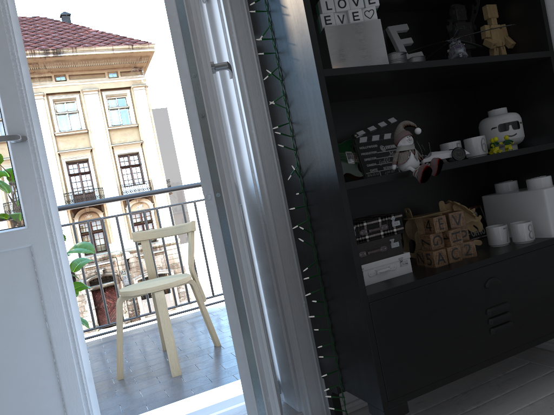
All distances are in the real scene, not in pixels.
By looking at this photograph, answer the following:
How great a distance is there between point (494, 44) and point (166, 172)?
43879 millimetres

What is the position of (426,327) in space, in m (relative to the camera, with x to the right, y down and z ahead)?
(0.41, 0.32, 1.33)

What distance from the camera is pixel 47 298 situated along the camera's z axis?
1432 mm

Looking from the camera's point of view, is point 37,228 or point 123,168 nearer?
point 37,228

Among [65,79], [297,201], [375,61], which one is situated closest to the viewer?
[375,61]

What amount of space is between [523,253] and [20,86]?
1622 millimetres

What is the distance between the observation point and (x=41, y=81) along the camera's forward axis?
21829 millimetres

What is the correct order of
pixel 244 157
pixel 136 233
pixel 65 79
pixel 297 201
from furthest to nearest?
1. pixel 65 79
2. pixel 136 233
3. pixel 244 157
4. pixel 297 201

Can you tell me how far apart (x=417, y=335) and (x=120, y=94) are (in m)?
24.0

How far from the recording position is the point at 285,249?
1.57 metres

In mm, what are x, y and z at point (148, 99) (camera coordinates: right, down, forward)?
(-6329, -5511, 23632)

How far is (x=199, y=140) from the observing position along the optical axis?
110 centimetres

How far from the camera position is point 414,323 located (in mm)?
1313

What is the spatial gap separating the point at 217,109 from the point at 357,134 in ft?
2.15

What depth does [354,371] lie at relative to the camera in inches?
53.7

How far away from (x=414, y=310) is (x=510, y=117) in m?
0.79

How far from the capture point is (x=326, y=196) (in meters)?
1.32

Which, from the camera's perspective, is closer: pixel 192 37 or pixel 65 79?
pixel 192 37

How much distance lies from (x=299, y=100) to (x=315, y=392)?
0.94 m

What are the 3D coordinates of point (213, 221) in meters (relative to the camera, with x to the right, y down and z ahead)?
(-0.15, 0.02, 1.11)

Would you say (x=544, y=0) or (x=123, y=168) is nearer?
(x=544, y=0)

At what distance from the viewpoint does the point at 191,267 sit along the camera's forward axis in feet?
8.61

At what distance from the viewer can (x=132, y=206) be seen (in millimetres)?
23080
